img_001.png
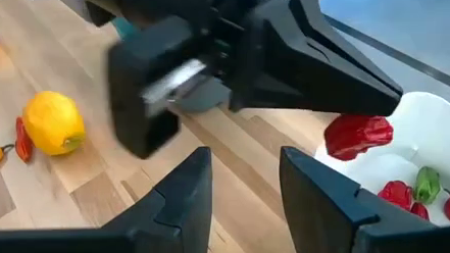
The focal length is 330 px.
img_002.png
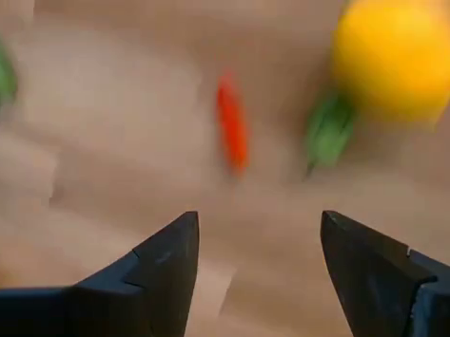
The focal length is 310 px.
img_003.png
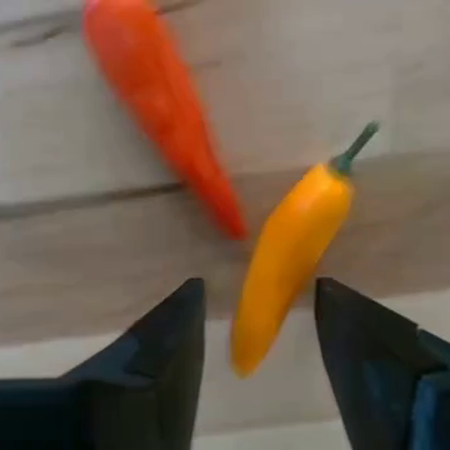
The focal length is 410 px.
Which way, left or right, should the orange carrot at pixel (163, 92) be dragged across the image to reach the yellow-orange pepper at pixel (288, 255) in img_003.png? right
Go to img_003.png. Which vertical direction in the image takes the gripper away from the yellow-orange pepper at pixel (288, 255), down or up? down
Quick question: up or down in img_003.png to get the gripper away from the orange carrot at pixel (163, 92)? down
